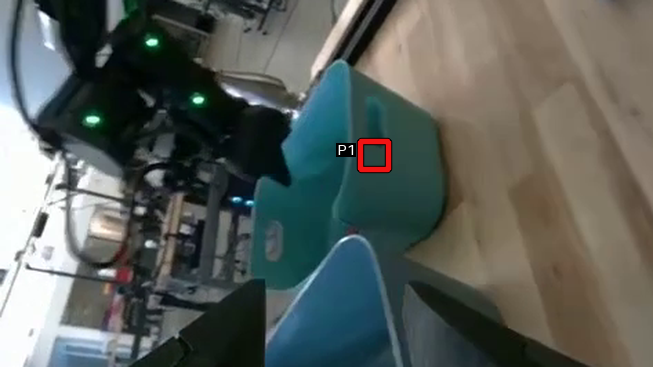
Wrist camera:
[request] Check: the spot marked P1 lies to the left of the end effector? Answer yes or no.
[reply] No
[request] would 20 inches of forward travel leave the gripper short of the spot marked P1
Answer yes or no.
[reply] No
